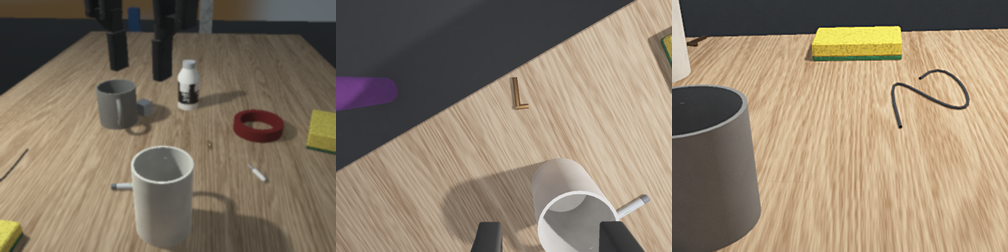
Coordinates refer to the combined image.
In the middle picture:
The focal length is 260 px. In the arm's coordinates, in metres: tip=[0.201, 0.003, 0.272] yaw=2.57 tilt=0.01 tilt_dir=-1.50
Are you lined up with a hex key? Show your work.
Hex key: at (517, 95)
Where the gripper would land: (525, 122)
Error right in the image ≈ -0.009 m
Error up in the image ≈ 0.035 m
Image right, in the arm's axes = (cos(yaw), sin(yaw)) = (cos(2.57), sin(2.57)) = (-0.841, 0.541)
Image up, in the arm's axes = (-sin(yaw), cos(yaw)) = (-0.541, -0.841)
Move = error right * image right + error up * image up = -0.009 * (-0.841, 0.541) + 0.035 * (-0.541, -0.841) = (-0.011, -0.034) m
New position = tip + move = (0.201, 0.003) + (-0.011, -0.034) = (0.190, -0.031) m
Length of the move = sqrt((-0.011)^2 + (-0.034)^2) = 0.036 m
Lined up (within 0.02 m)? 0.036 >= 0.02, so no
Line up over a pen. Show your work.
Pen: at (633, 206)
Where the gripper would land: (525, 122)
Error right in the image ≈ 0.140 m
Error up in the image ≈ -0.114 m
Image right, in the arm's axes = (cos(yaw), sin(yaw)) = (cos(2.57), sin(2.57)) = (-0.841, 0.541)
Image up, in the arm's axes = (-sin(yaw), cos(yaw)) = (-0.541, -0.841)
Move = error right * image right + error up * image up = 0.140 * (-0.841, 0.541) + (-0.114) * (-0.541, -0.841) = (-0.056, 0.172) m
New position = tip + move = (0.201, 0.003) + (-0.056, 0.172) = (0.145, 0.175) m
Length of the move = sqrt((-0.056)^2 + 0.172^2) = 0.181 m
Lined up already (within 0.02 m)? 0.181 >= 0.02, so no
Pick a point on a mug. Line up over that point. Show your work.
Mug: at (570, 212)
Where the gripper would land: (525, 122)
Error right in the image ≈ 0.057 m
Error up in the image ≈ -0.122 m
Image right, in the arm's axes = (cos(yaw), sin(yaw)) = (cos(2.57), sin(2.57)) = (-0.841, 0.541)
Image up, in the arm's axes = (-sin(yaw), cos(yaw)) = (-0.541, -0.841)
Move = error right * image right + error up * image up = 0.057 * (-0.841, 0.541) + (-0.122) * (-0.541, -0.841) = (0.018, 0.133) m
New position = tip + move = (0.201, 0.003) + (0.018, 0.133) = (0.219, 0.136) m
Length of the move = sqrt(0.018^2 + 0.133^2) = 0.134 m
Lined up already (within 0.02 m)? 0.134 >= 0.02, so no
